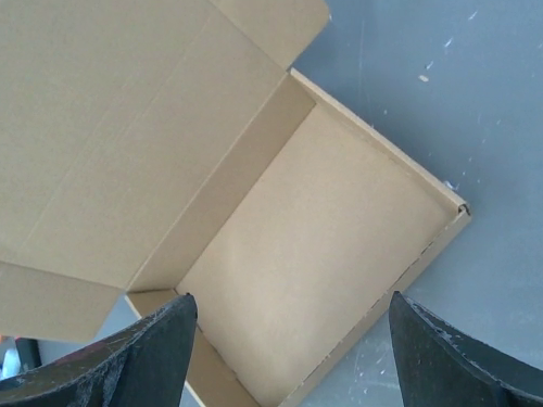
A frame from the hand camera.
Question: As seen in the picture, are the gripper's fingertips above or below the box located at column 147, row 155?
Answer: below

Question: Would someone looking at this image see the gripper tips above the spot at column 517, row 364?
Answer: yes

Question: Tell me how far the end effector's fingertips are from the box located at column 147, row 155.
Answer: 235 millimeters

